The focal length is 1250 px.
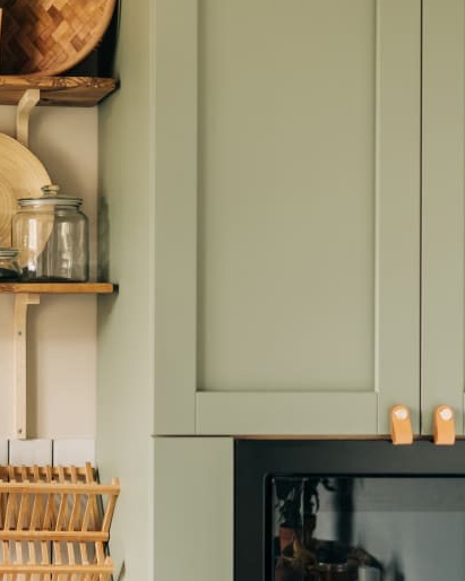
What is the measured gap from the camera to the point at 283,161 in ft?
6.25

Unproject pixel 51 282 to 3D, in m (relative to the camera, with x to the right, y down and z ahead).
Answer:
(-0.33, -0.02, 2.26)

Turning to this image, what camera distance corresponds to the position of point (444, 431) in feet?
6.24

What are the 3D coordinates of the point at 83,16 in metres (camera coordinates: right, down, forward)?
(-0.28, -0.51, 2.30)

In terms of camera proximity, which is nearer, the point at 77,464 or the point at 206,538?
the point at 206,538

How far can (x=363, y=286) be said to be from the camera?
1920 mm

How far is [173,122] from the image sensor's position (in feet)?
6.14

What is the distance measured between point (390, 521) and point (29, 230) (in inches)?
33.9

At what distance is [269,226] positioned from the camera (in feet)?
6.24

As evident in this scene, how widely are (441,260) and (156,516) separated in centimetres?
58

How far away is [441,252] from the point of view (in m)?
1.93

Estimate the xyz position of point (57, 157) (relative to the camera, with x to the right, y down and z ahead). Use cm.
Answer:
(-35, -27, 250)

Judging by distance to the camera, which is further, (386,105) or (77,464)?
(77,464)

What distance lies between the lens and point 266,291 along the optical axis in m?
1.90

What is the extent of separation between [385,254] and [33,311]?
0.86 metres

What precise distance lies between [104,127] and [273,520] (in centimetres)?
91

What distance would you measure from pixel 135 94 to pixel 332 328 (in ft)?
1.70

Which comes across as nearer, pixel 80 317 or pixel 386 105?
pixel 386 105

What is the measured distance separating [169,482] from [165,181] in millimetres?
451

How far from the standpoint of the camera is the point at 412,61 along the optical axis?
6.31 ft

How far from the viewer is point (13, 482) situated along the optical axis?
2294 millimetres
